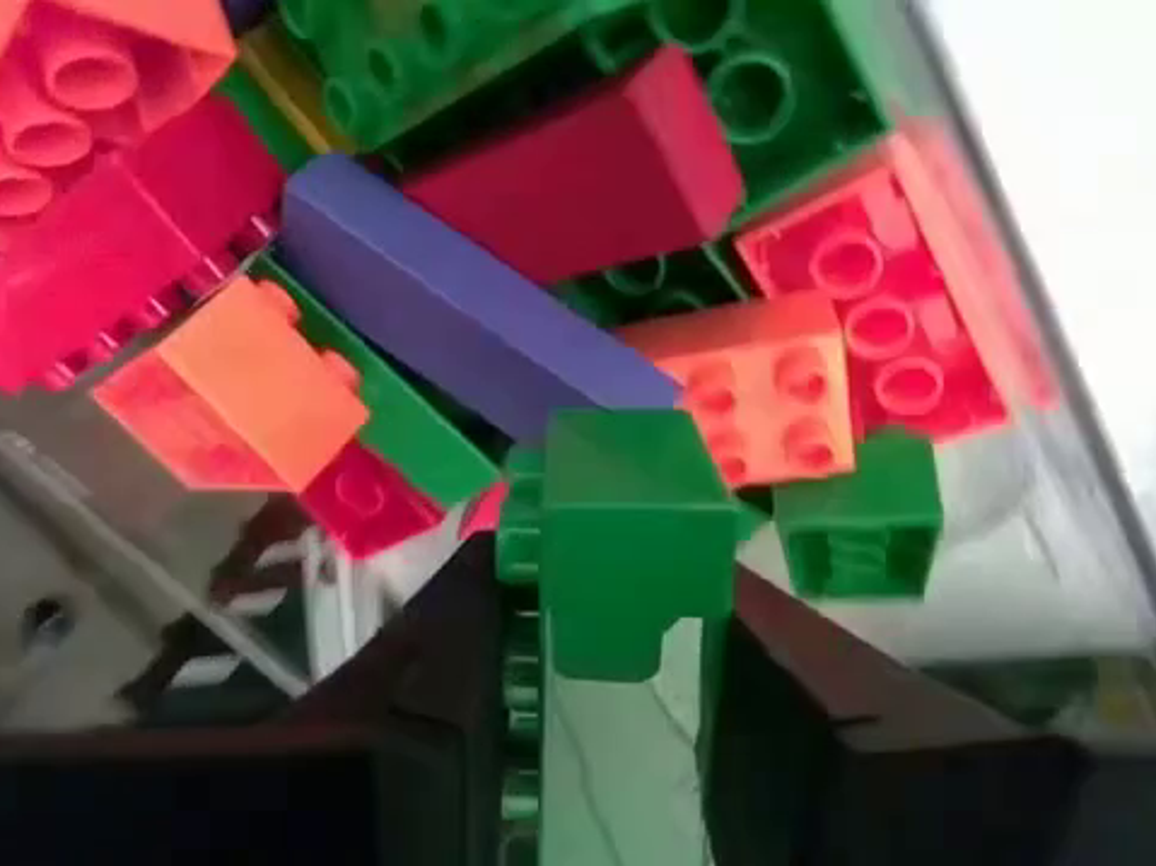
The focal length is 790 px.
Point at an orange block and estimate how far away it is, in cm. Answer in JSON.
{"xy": [242, 382], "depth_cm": 12.8}
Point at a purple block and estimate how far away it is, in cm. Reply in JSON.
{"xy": [459, 317], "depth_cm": 13.0}
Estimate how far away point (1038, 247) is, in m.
0.166
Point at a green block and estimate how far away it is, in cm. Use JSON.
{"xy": [621, 560], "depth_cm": 8.2}
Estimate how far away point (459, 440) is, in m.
0.160
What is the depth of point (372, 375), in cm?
15.2
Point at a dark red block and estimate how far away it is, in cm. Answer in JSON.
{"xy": [580, 165], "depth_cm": 11.2}
